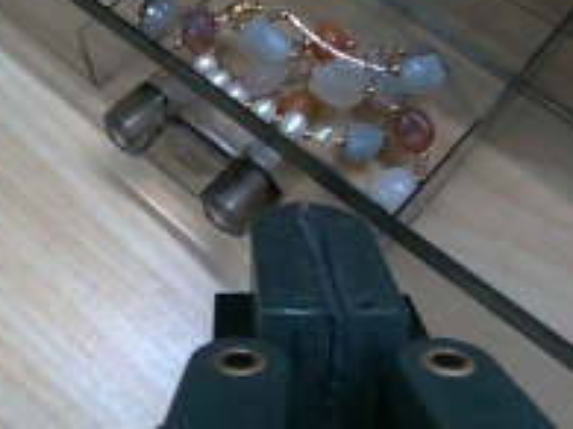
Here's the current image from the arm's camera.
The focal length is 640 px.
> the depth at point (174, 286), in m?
about 0.119 m
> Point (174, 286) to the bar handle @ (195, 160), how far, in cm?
about 2.5 cm
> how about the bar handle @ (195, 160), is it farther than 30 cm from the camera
no
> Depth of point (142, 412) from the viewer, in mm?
about 107 mm
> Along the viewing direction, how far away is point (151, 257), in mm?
about 122 mm
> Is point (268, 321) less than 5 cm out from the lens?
no
